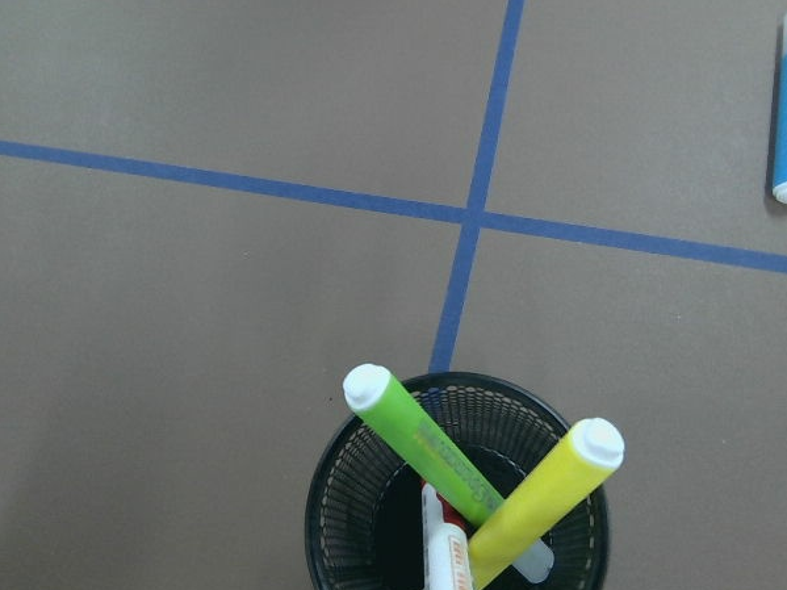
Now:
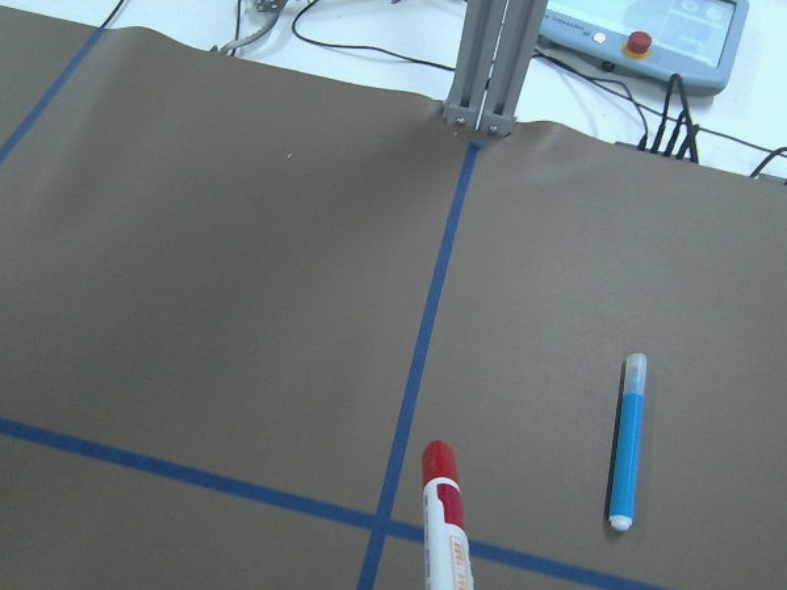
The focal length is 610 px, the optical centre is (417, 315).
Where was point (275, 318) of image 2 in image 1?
[331, 25]
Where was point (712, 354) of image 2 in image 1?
out of view
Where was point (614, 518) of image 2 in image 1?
[781, 188]
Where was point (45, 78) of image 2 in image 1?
out of view
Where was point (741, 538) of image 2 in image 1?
out of view
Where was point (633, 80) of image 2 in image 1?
out of view
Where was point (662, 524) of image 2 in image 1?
out of view
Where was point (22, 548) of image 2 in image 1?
[73, 265]
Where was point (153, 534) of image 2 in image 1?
[210, 243]
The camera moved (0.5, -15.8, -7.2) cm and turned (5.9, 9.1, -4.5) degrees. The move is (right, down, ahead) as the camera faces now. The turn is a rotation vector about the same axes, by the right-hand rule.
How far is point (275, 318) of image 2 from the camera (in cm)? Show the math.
In image 1: (331, 25)
Lens distortion: small
Corrected for the turn = (331, 25) rotated by (-5.9, -9.1, 4.5) degrees = (256, 81)
Parallax in y = 81 - 318 = -237 px
Pixels from centre = 81 - 315 = -234 px
Depth = (focal length * move down - pixels from centre * move ahead) / parallax = (610 * (-15.8) - (-234) * (-7.2)) / (-237) = (-9638 - 1684.8) / (-237) = -11322.8 / (-237) = 47.8 cm
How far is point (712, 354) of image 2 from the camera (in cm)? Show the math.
In image 1: out of view, so can't triangulate
Depth by eye: about 49.7 cm
